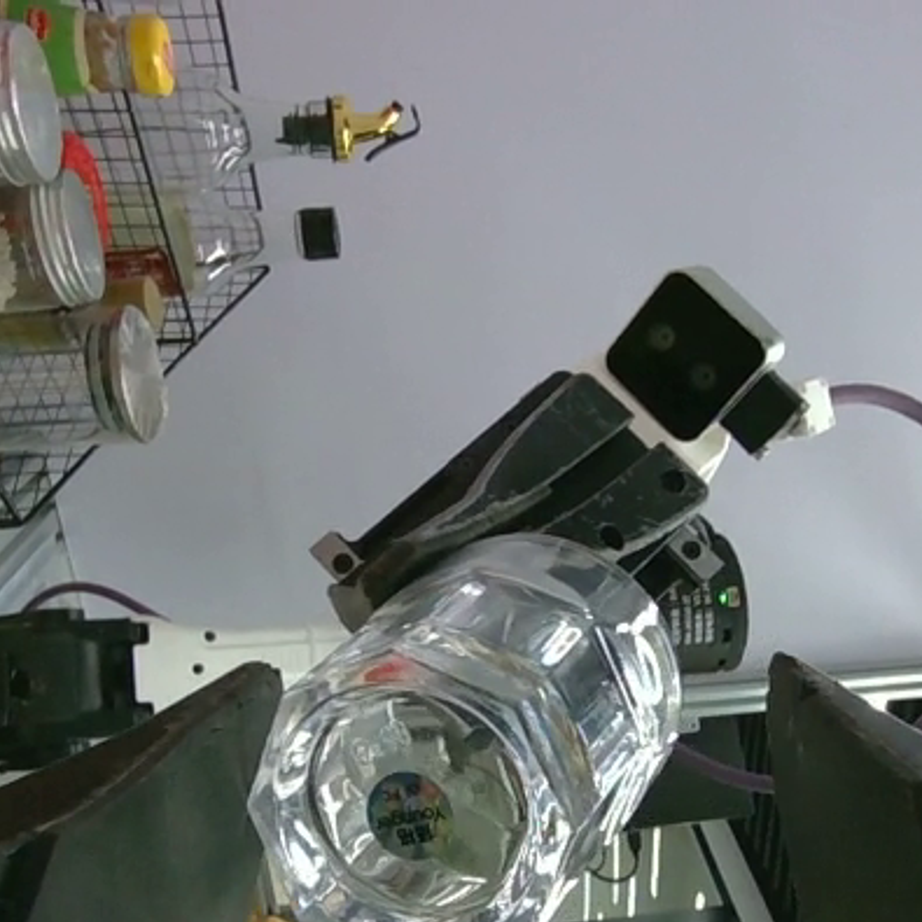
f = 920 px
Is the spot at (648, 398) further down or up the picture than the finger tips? up
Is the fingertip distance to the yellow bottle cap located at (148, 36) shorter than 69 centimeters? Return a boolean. true
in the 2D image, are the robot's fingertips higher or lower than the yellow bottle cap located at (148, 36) lower
